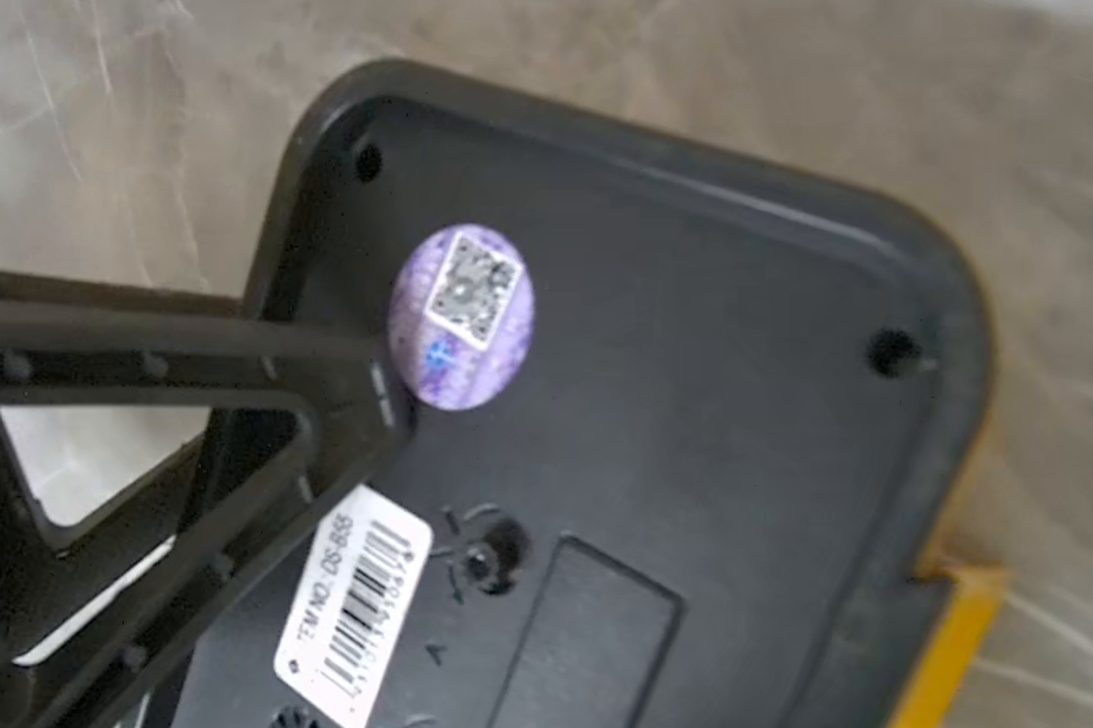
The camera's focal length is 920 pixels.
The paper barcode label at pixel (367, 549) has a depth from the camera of 12.7 centimeters.
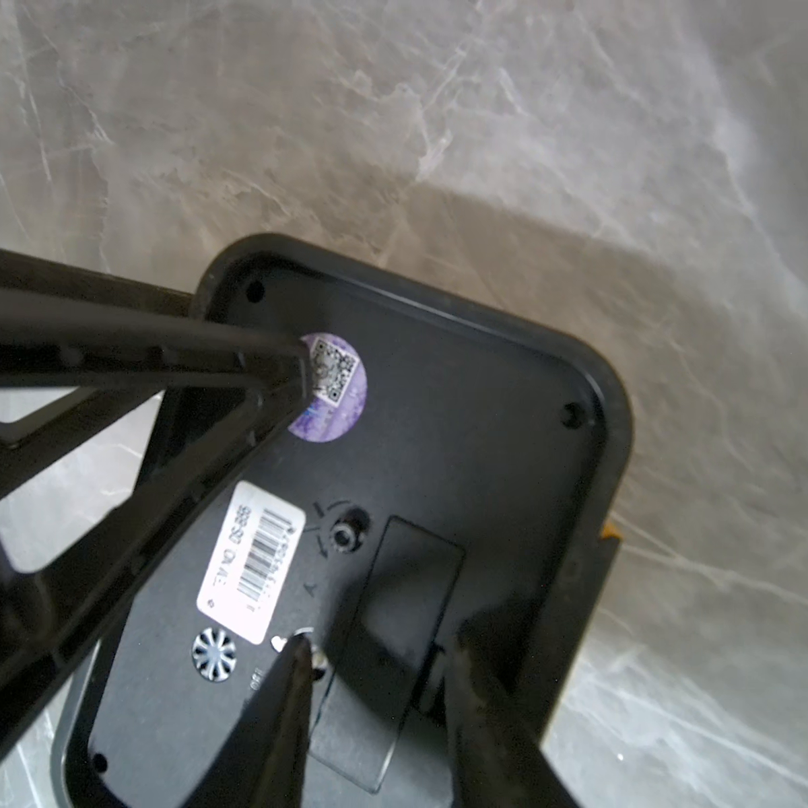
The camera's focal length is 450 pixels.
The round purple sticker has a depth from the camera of 10.3 centimeters.
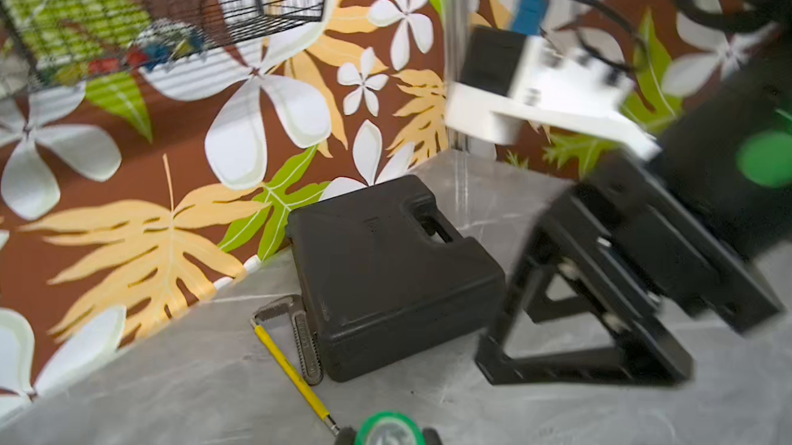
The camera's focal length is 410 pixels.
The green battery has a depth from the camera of 7.8 centimeters.
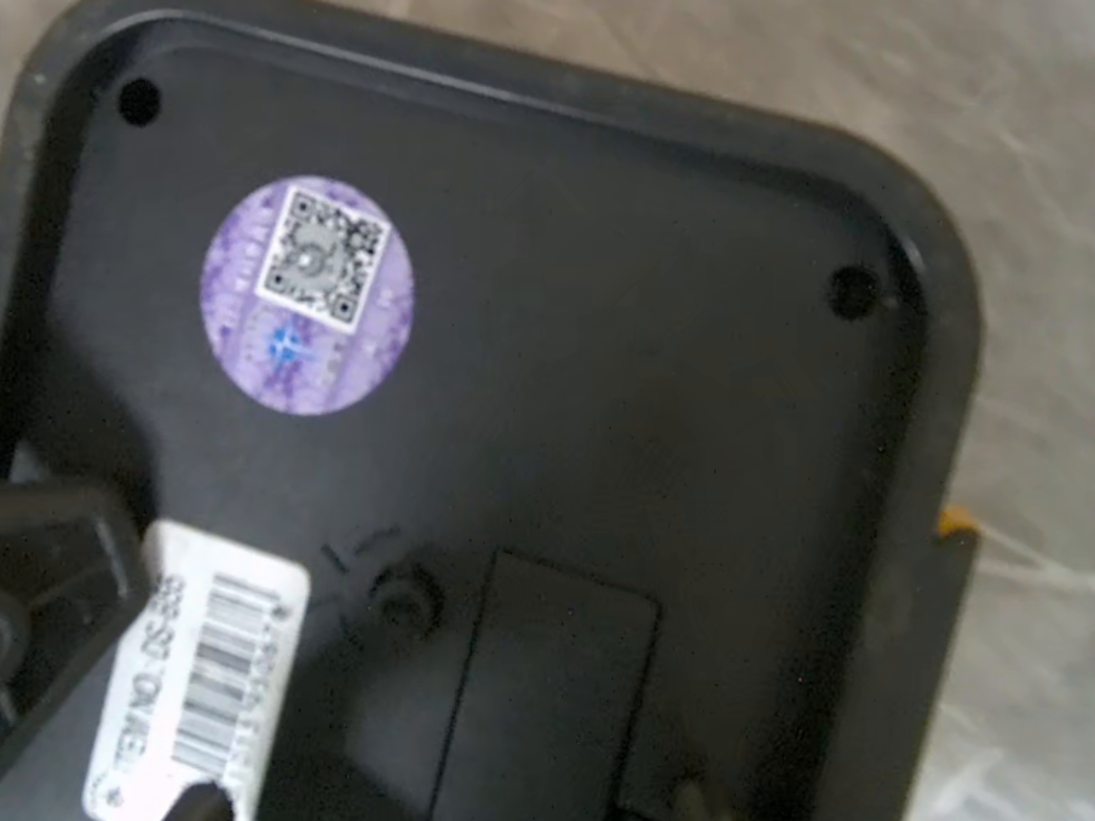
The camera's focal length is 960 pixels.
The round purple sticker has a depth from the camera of 10.1 centimeters.
